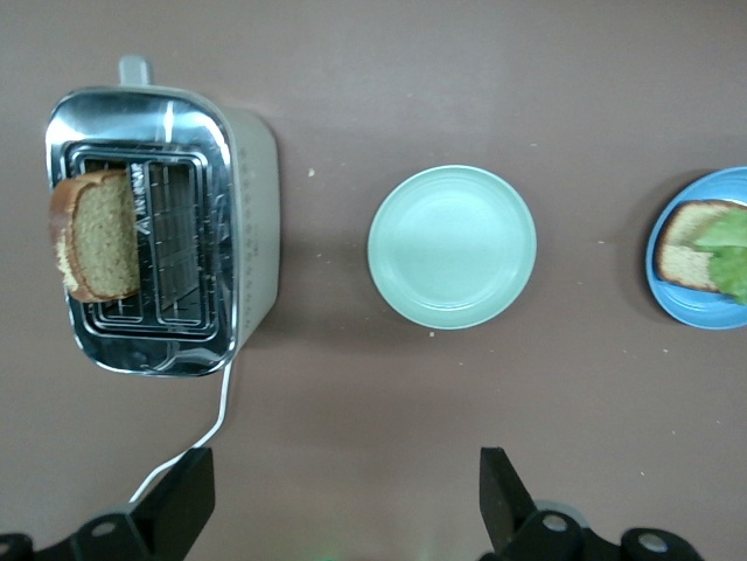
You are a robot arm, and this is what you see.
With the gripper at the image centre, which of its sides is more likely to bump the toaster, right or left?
left
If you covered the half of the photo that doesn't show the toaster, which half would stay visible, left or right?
left
